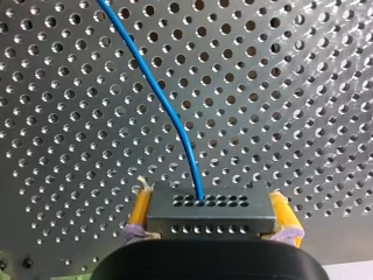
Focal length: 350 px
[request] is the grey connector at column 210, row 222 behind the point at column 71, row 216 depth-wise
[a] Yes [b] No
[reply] [b]
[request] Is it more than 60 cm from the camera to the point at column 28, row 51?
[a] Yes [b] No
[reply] [b]
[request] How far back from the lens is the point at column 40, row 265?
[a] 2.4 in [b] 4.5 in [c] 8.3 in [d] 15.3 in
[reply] [d]
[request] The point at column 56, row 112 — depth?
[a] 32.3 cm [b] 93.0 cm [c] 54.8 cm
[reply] [a]
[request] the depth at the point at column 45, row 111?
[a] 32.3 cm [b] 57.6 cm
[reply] [a]
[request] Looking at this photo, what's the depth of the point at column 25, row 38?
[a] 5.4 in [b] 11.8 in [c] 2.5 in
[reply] [b]
